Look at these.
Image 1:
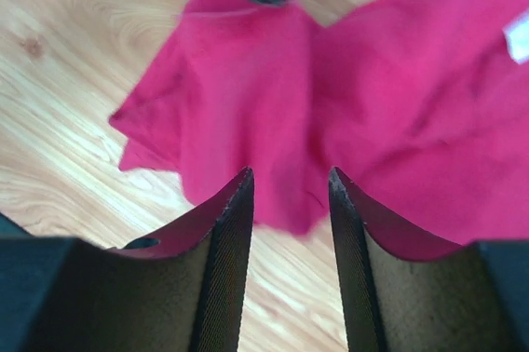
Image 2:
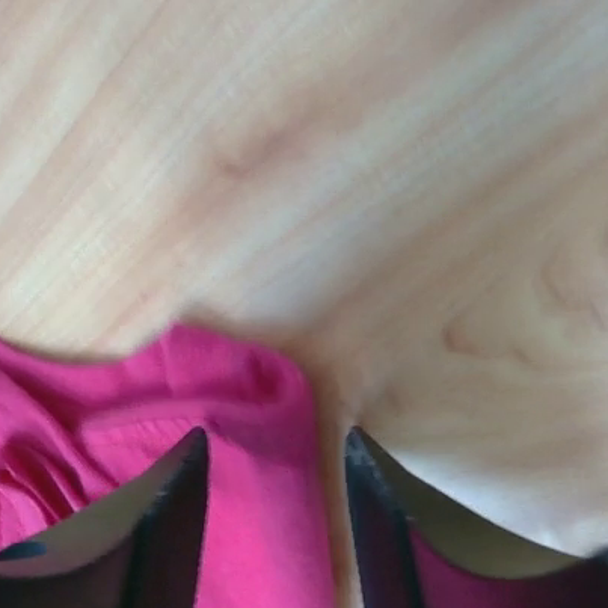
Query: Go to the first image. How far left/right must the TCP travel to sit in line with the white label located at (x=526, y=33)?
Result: Approximately 0.147m right.
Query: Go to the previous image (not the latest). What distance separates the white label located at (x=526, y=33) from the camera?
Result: Its depth is about 0.224m.
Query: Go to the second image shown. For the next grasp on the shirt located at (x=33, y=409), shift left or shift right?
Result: Hmm, left.
